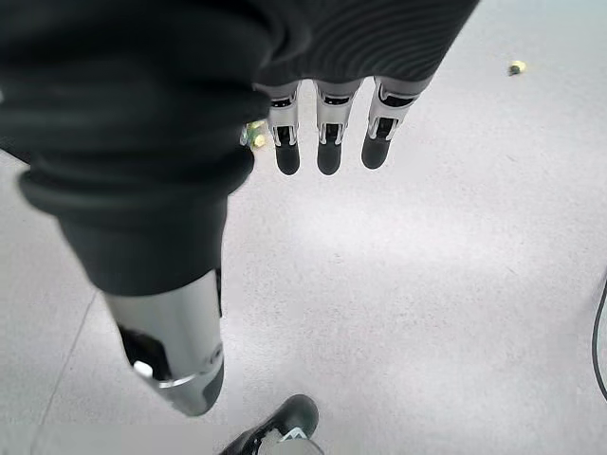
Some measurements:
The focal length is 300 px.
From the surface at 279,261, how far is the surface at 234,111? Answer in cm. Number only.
54
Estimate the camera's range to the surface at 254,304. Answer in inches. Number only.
22
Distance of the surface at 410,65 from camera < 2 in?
no
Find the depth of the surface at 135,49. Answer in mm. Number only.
43
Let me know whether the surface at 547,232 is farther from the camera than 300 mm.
yes
